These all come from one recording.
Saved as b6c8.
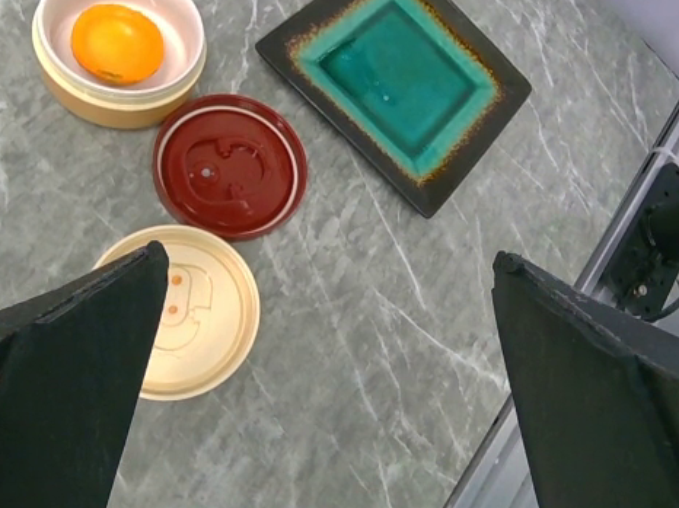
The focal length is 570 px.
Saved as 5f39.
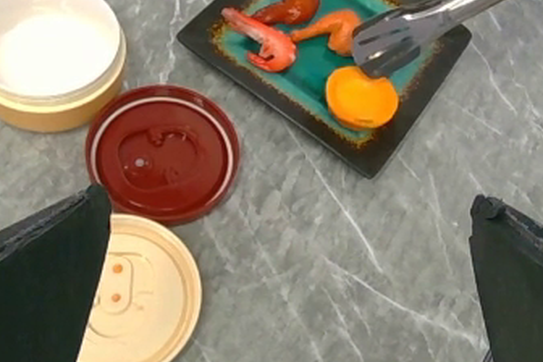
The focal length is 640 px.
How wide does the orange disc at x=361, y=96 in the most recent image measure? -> The estimated width of the orange disc at x=361, y=96 in the most recent image is 63 mm.
